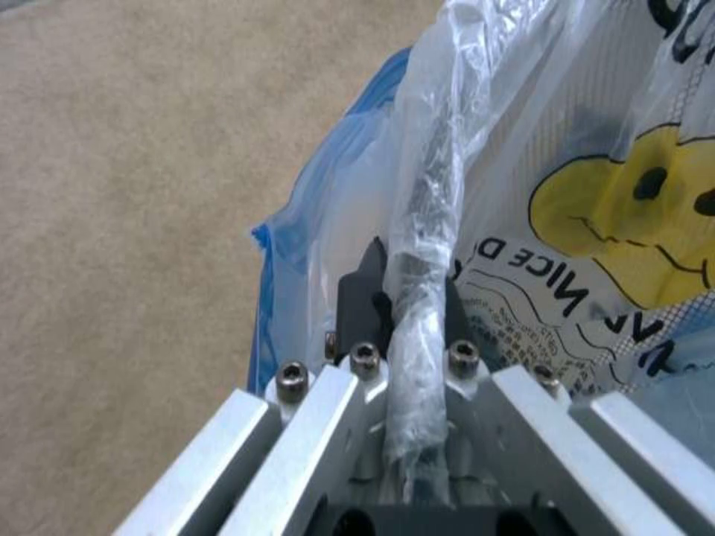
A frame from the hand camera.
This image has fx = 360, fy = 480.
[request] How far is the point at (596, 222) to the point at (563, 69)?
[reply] 2.9 inches
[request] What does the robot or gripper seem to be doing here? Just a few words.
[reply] Handling a plastic bag
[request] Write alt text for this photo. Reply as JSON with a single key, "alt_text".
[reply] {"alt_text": "A metal gripper with a twisted length of clear plastic between its fingers, above plastic bags and a beige floor."}
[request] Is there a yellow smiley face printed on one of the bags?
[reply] Yes, a yellow smiley face is printed on the bag at the right.
